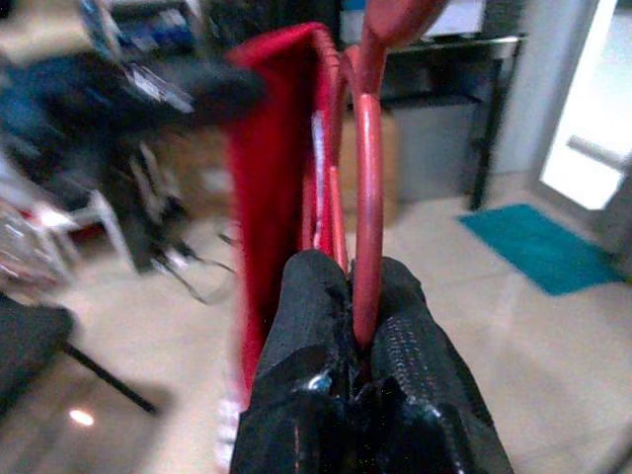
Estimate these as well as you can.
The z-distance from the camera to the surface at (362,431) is 0.06 m.
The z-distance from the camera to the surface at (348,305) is 0.07 m.
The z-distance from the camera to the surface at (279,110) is 0.20 m.
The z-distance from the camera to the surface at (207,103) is 0.17 m.
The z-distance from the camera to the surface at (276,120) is 0.20 m.
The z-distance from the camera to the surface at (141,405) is 0.95 m.
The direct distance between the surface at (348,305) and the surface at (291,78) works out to 0.15 m.
